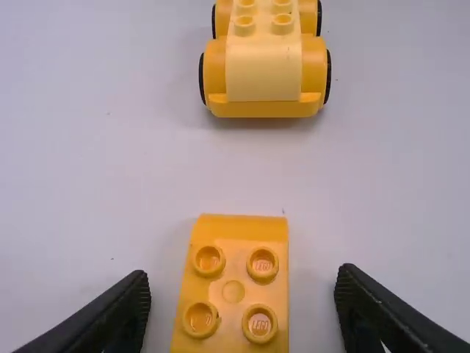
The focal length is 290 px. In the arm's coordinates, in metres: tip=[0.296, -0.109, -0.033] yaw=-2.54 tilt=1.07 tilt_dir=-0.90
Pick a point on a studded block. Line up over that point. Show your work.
Studded block: at (236, 283)
Going straight down, the gripper lands at: (242, 283)
Error right in the image ~ 0.001 m
Error up in the image ~ -0.003 m
Image right, in the arm's axes = (cos(yaw), sin(yaw)) = (cos(-2.54), sin(-2.54)) = (-0.824, -0.566)
Image up, in the arm's axes = (-sin(yaw), cos(yaw)) = (0.566, -0.824)
Move = error right * image right + error up * image up = 0.001 * (-0.824, -0.566) + (-0.003) * (0.566, -0.824) = (-0.003, 0.002) m
Target = tip + move = (0.296, -0.109) + (-0.003, 0.002) = (0.293, -0.107) m
Length of the move = sqrt((-0.003)**2 + 0.002**2) = 0.004 m
Lined up already (within 0.02 m)? 0.004 < 0.02, so yes
